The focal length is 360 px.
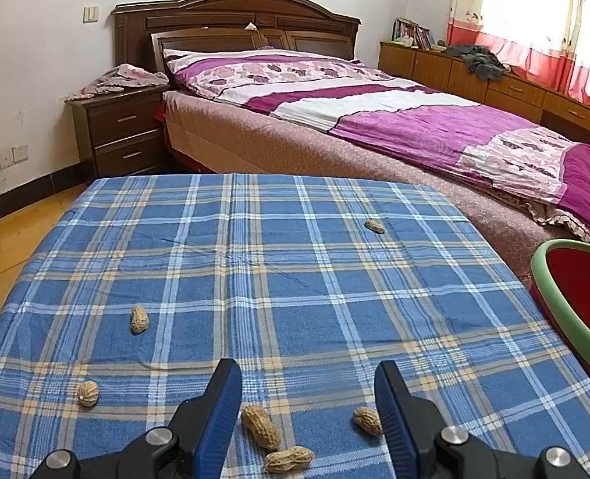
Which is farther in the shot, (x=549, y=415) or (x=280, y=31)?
(x=280, y=31)

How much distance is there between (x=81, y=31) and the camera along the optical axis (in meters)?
1.402

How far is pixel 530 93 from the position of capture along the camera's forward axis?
7.758 feet

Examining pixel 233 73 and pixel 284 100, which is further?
pixel 233 73

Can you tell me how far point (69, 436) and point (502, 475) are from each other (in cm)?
24.9

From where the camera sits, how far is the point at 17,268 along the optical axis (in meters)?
1.162

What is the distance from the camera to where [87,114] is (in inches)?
54.38

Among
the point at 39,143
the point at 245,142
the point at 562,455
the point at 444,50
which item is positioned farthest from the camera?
the point at 444,50

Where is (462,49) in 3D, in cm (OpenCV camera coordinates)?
(151.4, -182.1, 273.9)

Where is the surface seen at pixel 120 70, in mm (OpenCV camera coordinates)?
(-898, -887, 1537)

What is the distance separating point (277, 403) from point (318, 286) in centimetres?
13.3

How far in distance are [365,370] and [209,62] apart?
6.267ft

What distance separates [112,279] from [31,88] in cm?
177.2

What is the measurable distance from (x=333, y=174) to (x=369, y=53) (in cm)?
277.5

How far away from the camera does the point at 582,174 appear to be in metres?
0.926

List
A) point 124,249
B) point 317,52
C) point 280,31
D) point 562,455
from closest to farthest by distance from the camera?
point 562,455 < point 124,249 < point 280,31 < point 317,52

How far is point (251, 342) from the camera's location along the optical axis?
26.9 centimetres

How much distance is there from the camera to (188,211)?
440 mm

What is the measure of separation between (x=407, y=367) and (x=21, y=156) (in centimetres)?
203.2

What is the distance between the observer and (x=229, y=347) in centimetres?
26.3

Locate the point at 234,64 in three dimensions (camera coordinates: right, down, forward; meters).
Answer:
(-0.341, -0.976, 1.795)

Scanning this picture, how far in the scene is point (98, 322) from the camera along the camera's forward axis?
0.271 metres

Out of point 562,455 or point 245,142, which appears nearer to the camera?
point 562,455
